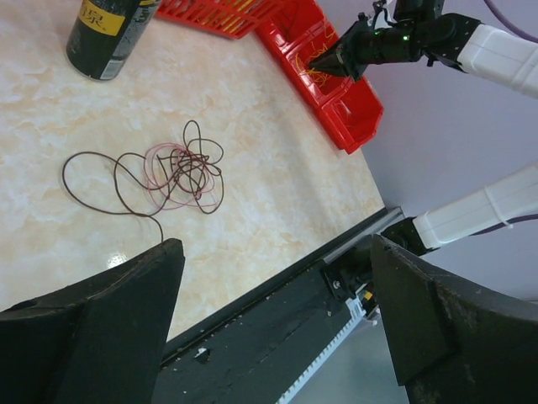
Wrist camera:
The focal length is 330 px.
Given the gripper's current pointing direction, how far ahead of the fingertips is the can?
Answer: 0.243 meters
Is the can left or right of the gripper, and by how much?
Answer: left 0.159 meters
